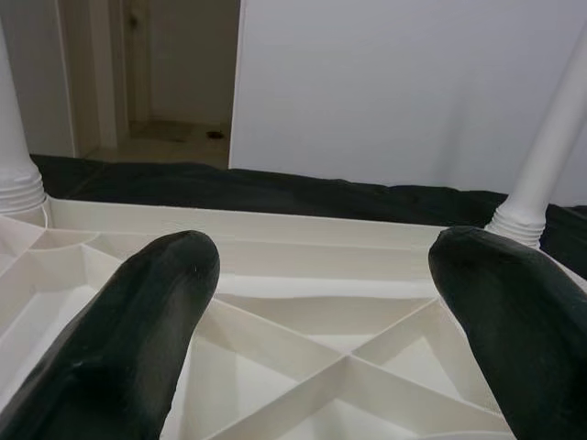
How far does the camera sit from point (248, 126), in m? 0.564 meters, roughly.
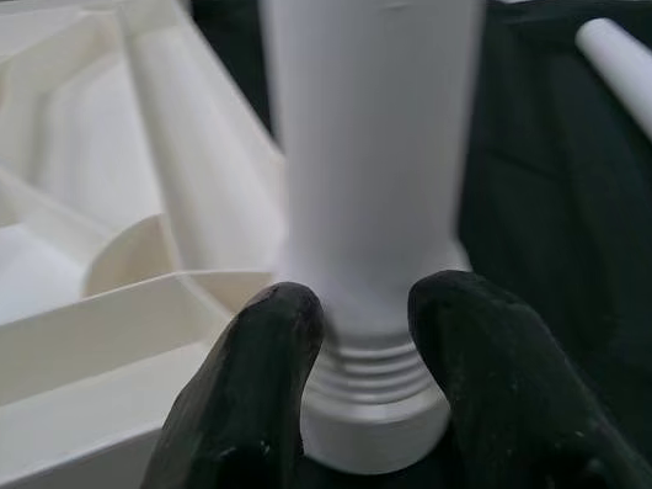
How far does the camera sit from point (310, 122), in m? 0.088 meters, roughly.
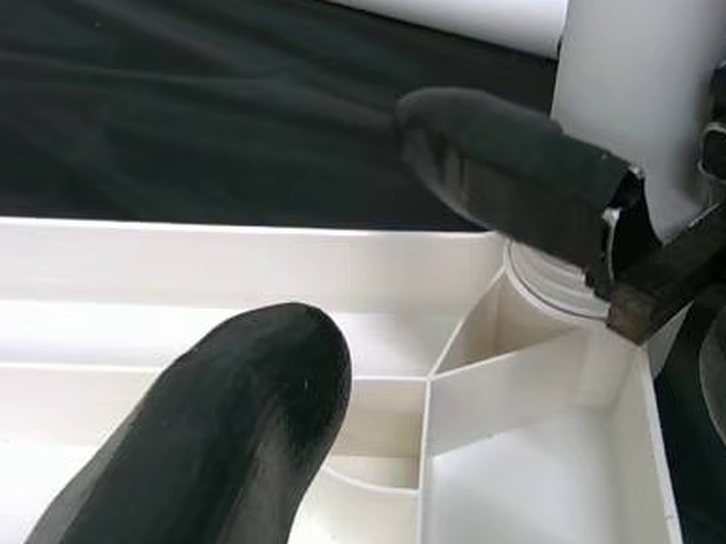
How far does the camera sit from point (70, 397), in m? 0.207 meters, roughly.
